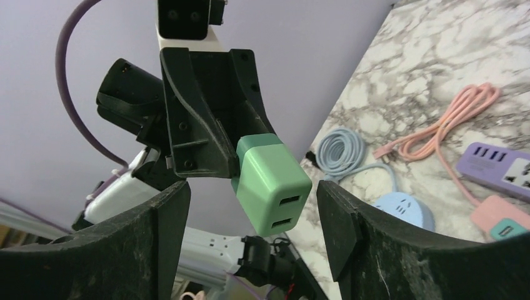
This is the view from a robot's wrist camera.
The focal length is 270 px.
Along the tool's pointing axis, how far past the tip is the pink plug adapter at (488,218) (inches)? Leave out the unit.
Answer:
2.4
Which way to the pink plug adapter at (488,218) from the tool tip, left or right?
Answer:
right
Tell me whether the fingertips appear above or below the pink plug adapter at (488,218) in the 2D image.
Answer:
above
